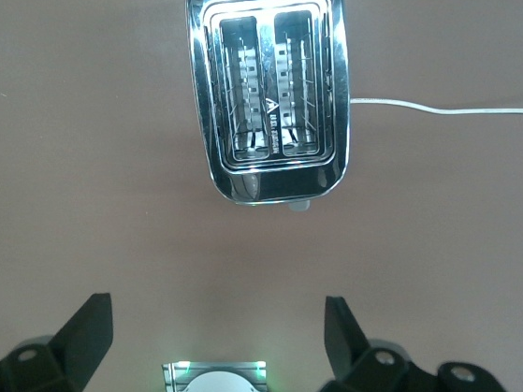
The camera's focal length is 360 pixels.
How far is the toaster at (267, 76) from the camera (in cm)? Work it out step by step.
Real size ≈ 15.1 cm
Edge pixels: (194, 86), (347, 66)
Apparent size = √((347 − 194)² + (86 − 66)²) = 154 px
Depth = focal length × real size ÷ apparent size = 360 × 15.1 ÷ 154 = 35.3 cm
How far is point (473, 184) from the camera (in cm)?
56.8
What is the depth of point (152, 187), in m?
0.585
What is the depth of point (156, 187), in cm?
58.5
